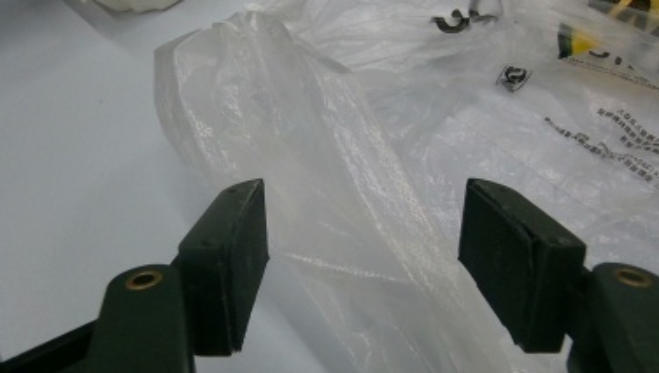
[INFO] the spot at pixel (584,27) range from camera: 8 in
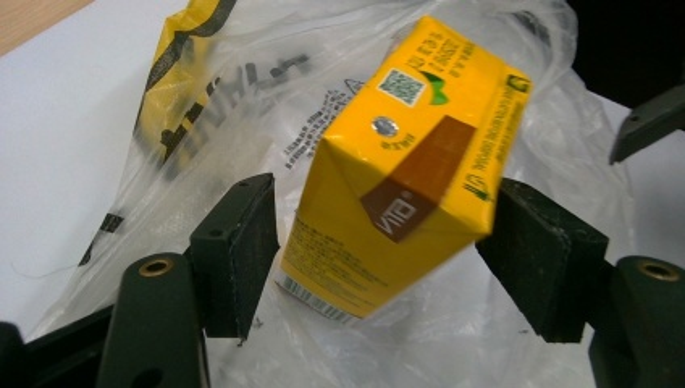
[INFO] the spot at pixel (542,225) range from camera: 3 in
